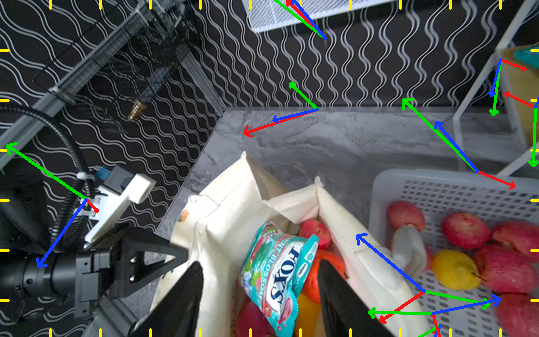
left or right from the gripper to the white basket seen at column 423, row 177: right
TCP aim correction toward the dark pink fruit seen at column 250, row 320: left 1 cm, then down 25 cm
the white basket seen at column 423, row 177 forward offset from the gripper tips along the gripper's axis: 21 cm
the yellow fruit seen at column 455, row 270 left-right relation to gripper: right
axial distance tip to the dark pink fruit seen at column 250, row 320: 10 cm
